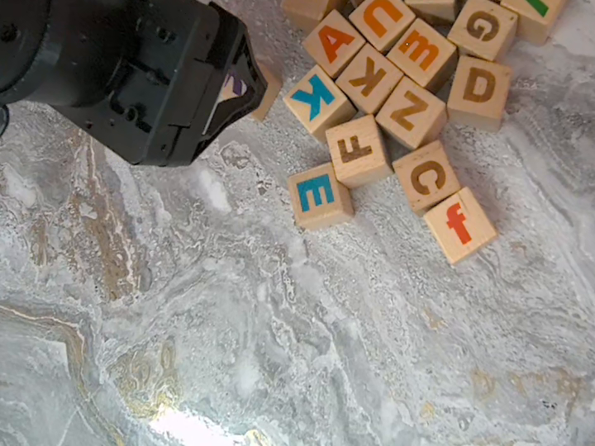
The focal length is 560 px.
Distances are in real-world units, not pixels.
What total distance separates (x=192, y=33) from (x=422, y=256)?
186 millimetres

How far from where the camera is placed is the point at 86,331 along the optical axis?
0.395 meters

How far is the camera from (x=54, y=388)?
398mm

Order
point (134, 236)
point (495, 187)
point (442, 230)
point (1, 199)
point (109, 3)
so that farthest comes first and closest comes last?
point (1, 199) > point (134, 236) > point (495, 187) > point (442, 230) > point (109, 3)

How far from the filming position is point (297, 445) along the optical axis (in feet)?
1.124

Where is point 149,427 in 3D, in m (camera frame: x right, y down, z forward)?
(-0.091, 0.118, 0.373)

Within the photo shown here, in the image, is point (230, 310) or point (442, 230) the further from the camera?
point (230, 310)

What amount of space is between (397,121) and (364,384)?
0.144 m

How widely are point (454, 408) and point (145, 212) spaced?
0.755 ft

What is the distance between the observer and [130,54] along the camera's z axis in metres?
0.222

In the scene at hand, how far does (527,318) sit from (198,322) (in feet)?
0.661

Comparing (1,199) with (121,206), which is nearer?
(121,206)

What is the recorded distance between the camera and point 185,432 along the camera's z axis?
0.365m

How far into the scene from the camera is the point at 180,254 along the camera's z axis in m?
0.379

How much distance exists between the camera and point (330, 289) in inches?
13.59

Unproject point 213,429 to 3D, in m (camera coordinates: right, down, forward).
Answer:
(-0.050, 0.116, 0.360)

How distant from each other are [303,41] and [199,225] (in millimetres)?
132

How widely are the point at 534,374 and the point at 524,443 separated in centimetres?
3.4

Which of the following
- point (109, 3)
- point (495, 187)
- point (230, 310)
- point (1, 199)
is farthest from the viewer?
point (1, 199)

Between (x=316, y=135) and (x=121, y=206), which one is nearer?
(x=316, y=135)

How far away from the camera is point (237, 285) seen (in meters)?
0.364

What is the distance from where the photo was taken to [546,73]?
0.316 m

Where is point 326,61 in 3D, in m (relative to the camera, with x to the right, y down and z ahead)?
(0.018, -0.092, 0.329)
